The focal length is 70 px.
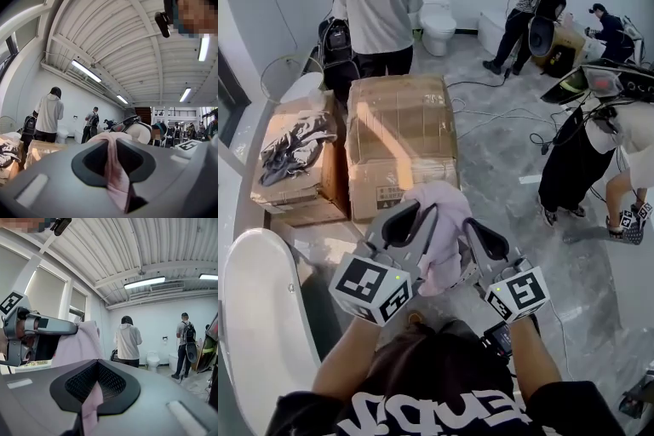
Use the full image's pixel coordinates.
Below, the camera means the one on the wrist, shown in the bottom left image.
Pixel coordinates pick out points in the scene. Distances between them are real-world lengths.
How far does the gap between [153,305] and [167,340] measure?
1.470m

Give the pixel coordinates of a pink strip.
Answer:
[91,409]

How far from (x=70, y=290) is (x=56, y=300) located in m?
0.404

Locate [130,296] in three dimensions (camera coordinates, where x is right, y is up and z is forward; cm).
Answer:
(89.3, 119.4, 280.7)

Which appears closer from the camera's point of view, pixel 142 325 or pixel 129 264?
pixel 129 264

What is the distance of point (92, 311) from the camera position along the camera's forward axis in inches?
88.09

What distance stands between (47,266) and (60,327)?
1.919 meters

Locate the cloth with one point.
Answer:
[81, 343]

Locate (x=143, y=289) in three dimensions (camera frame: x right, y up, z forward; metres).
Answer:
(1.315, 1.376, 2.531)

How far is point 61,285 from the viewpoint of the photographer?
4.699 ft

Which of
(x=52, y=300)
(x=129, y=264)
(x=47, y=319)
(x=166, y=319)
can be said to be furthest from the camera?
(x=166, y=319)

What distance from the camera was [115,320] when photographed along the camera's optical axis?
10.964ft

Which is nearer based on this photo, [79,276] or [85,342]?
[85,342]

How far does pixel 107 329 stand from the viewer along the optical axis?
3.140 meters

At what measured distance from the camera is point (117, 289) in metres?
2.500

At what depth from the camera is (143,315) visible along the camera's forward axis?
2.896m

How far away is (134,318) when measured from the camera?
302.9 centimetres

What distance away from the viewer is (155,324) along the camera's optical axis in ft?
8.758

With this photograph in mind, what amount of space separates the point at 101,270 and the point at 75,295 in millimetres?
1013
